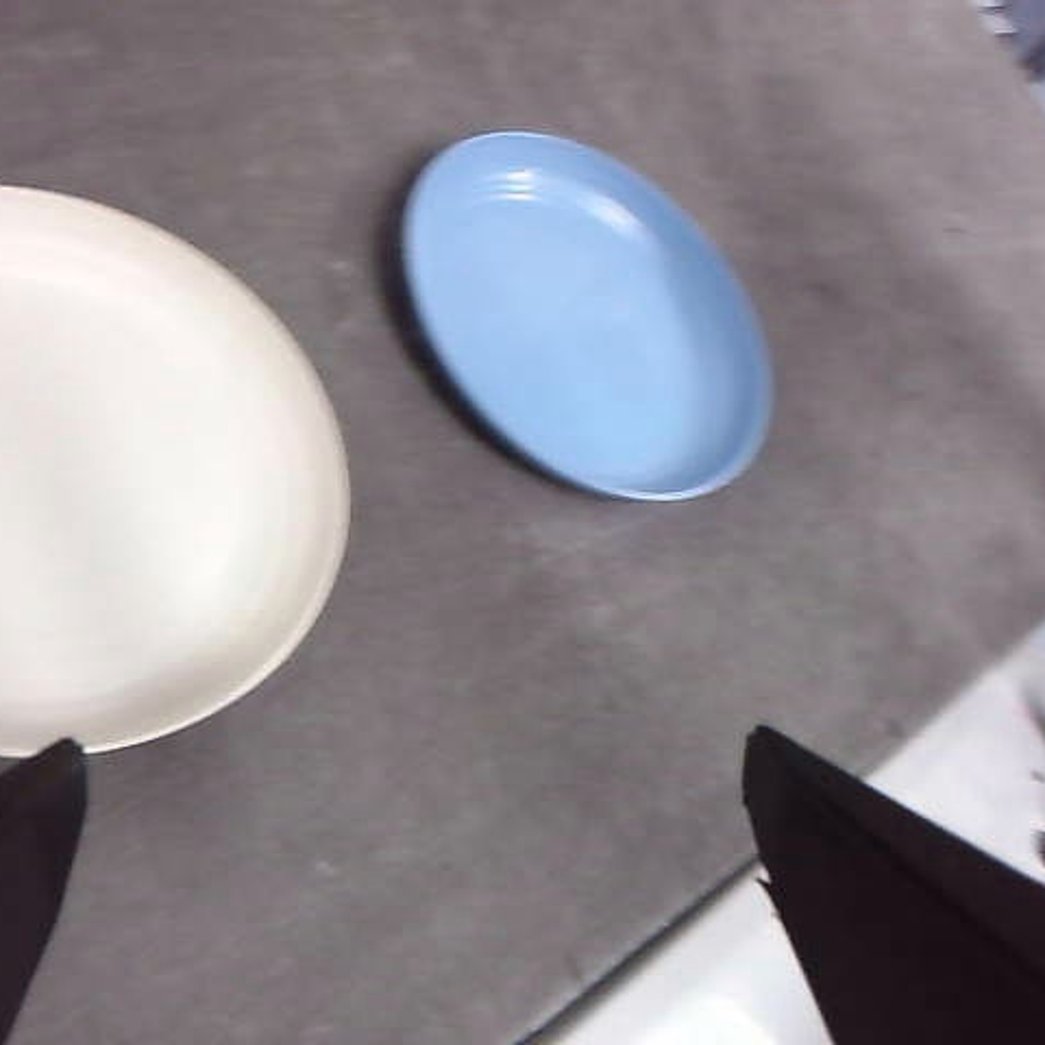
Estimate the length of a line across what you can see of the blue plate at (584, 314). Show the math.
Physical size ≈ 20.7 cm
Edges: (432, 164), (738, 471)
Size in the image = √((738 - 432)² + (471 - 164)²) = 433 px
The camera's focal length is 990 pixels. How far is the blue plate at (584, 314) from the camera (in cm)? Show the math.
Distance from the camera = focal length × physical size / size in the image = 990 × 20.7 / 433 = 47.3 cm
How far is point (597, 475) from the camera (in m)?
0.457
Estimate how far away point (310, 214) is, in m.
0.443
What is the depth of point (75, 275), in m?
0.366
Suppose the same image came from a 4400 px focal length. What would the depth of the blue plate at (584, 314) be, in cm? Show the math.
Distance from the camera = focal length × physical size / size in the image = 4400 × 20.7 / 433 = 210.3 cm
